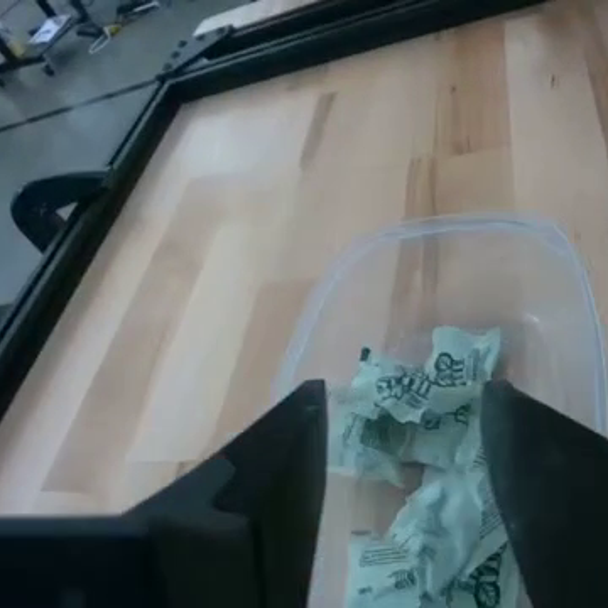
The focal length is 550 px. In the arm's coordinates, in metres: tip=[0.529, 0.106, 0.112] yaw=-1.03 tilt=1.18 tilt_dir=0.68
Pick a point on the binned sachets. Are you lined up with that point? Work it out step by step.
Binned sachets: pixel (434, 380)
Where the gripper would land if it went straight down: (475, 547)
Error right in the image ≈ -0.005 m
Error up in the image ≈ 0.060 m
Image right, in the arm's axes = (cos(yaw), sin(yaw)) = (cos(-1.03), sin(-1.03)) = (0.515, -0.857)
Image up, in the arm's axes = (-sin(yaw), cos(yaw)) = (0.857, 0.515)
Move = error right * image right + error up * image up = -0.005 * (0.515, -0.857) + 0.060 * (0.857, 0.515) = (0.049, 0.035) m
Goal = tip + move = (0.529, 0.106) + (0.049, 0.035) = (0.578, 0.141) m
Distance to move = sqrt(0.049^2 + 0.035^2) = 0.060 m
Lined up (within 0.02 m)? 0.060 >= 0.02, so no
